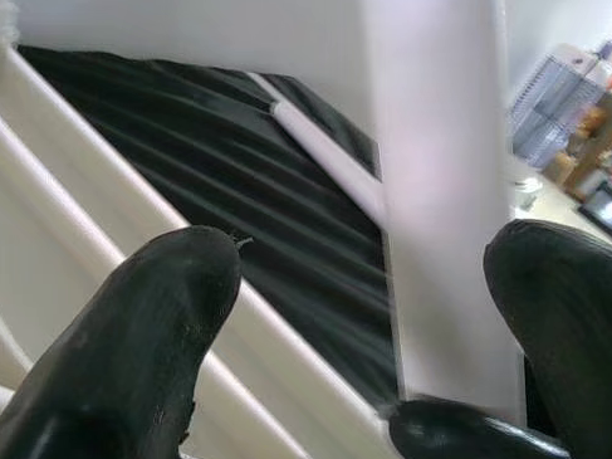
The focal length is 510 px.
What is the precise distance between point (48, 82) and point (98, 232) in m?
0.211

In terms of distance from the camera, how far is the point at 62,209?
338mm

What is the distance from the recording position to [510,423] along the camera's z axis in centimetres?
11.7

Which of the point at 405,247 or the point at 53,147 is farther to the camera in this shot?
the point at 53,147

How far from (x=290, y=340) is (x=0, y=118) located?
0.881 feet

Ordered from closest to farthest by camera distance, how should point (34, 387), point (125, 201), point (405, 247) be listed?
point (34, 387) → point (405, 247) → point (125, 201)

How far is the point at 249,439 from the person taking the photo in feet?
0.867

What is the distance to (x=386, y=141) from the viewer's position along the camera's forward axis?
5.01 inches

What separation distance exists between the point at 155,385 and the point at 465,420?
8.1 cm

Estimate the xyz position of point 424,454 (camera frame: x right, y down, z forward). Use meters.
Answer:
(0.028, 0.052, 0.116)

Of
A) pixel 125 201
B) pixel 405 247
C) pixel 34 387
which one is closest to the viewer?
pixel 34 387

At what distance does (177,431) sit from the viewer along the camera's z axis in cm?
7.2

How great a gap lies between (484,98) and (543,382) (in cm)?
6.7

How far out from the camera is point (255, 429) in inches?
10.59

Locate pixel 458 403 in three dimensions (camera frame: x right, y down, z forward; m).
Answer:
(0.036, 0.041, 0.119)

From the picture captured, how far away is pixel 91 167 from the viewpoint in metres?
0.377

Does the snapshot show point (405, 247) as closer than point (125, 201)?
Yes

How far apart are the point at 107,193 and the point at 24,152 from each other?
0.062m

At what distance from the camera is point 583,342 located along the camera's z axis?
0.069m

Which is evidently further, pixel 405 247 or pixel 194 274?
pixel 405 247

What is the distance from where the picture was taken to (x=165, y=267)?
0.248ft

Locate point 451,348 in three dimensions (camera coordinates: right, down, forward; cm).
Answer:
(3.6, 2.9, 12.2)

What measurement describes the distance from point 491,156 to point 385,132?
0.088 feet
